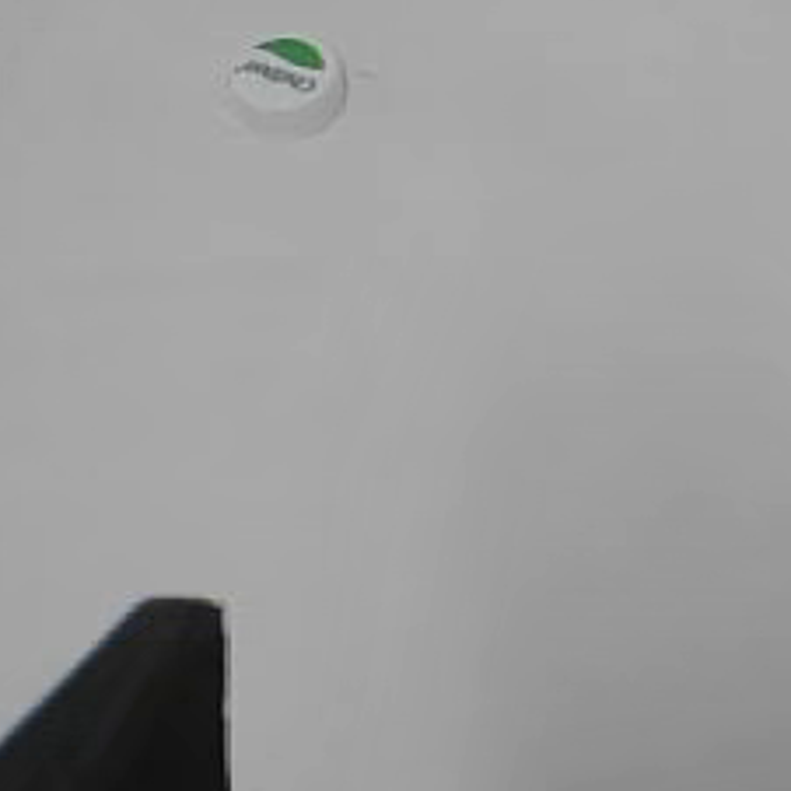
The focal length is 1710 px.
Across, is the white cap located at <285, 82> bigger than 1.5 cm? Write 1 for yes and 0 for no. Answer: 1
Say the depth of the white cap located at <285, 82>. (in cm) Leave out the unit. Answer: 47.5
